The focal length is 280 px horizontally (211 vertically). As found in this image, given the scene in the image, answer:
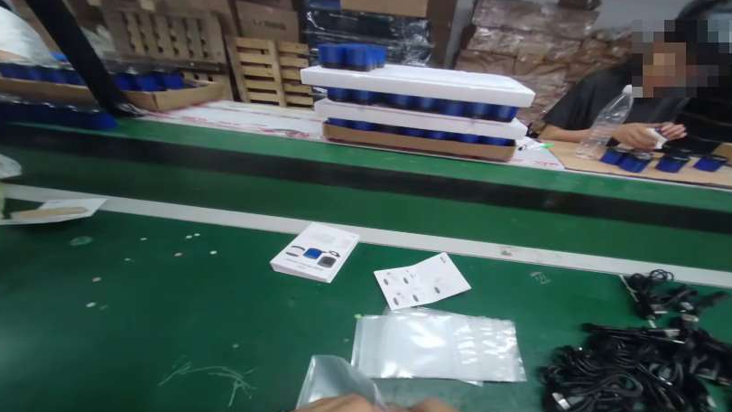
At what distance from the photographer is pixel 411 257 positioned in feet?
1.23

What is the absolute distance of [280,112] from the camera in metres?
1.04

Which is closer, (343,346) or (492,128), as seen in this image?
(343,346)

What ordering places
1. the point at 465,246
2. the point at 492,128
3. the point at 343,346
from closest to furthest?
the point at 343,346
the point at 465,246
the point at 492,128

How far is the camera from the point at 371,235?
0.41 m

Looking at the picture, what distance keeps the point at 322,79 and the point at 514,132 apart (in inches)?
18.97

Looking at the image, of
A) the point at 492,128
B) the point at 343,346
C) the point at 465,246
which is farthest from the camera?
the point at 492,128

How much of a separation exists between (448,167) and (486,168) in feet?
0.33

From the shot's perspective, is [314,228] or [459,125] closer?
[314,228]

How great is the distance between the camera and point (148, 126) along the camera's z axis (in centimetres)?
82.8

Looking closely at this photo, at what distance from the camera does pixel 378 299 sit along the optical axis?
313 mm

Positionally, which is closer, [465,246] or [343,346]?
[343,346]

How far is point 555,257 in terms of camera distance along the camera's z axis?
0.38 m

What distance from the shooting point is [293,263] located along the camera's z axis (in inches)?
13.74

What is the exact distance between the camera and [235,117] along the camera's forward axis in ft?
3.06

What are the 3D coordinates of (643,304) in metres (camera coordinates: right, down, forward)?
(0.345, 0.159, 0.288)

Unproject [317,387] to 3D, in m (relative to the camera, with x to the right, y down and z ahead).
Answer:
(-0.043, 0.207, 0.227)

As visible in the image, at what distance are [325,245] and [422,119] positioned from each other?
1.747ft

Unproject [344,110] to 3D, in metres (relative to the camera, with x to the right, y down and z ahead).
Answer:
(-0.046, -0.308, 0.765)

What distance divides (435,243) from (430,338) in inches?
6.98

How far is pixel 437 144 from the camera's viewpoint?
0.75 m

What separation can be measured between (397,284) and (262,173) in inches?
18.78

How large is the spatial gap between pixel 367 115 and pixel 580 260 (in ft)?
2.06
